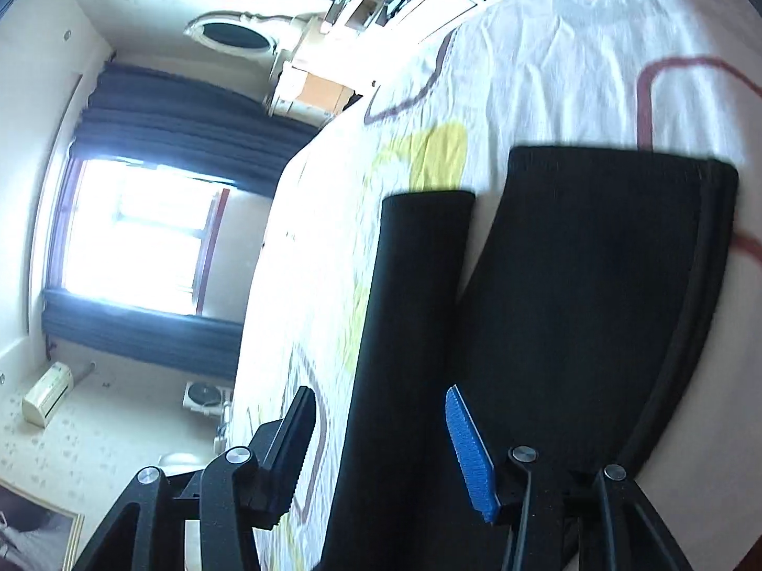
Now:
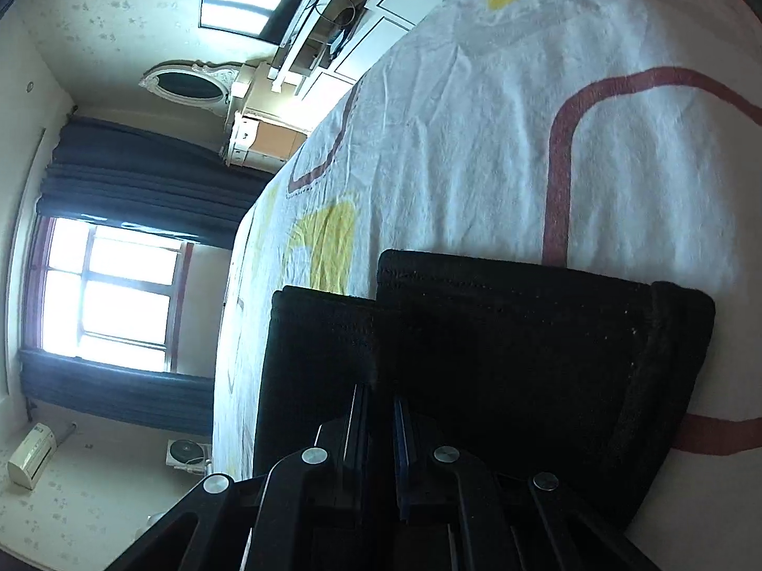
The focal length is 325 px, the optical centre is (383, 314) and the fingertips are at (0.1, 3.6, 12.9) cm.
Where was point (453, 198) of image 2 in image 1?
[567, 114]
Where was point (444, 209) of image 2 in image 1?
[560, 121]
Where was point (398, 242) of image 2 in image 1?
[520, 143]
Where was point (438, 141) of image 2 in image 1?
[549, 78]
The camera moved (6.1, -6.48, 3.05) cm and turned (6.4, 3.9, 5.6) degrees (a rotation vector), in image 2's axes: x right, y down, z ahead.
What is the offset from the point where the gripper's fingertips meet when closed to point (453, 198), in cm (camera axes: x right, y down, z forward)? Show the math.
In image 1: (567, 114)
Lens distortion: too large to triangulate
Estimated depth ≈ 14.0 cm
Right of the camera ≈ 3.2 cm
Down from the camera ≈ -5.3 cm
From the fingertips = (right, down, depth) − fingertips = (3.2, -5.3, 14.0) − (0.1, 3.6, 12.9) = (3.1, -8.9, 1.1) cm
Between the fingers? no
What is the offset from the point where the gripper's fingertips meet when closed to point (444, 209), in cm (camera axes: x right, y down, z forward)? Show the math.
In image 1: (560, 121)
Lens distortion: too large to triangulate
Estimated depth ≈ 14.5 cm
Right of the camera ≈ 2.9 cm
Down from the camera ≈ -4.9 cm
From the fingertips = (right, down, depth) − fingertips = (2.9, -4.9, 14.5) − (0.1, 3.6, 12.9) = (2.8, -8.5, 1.6) cm
Between the fingers? no
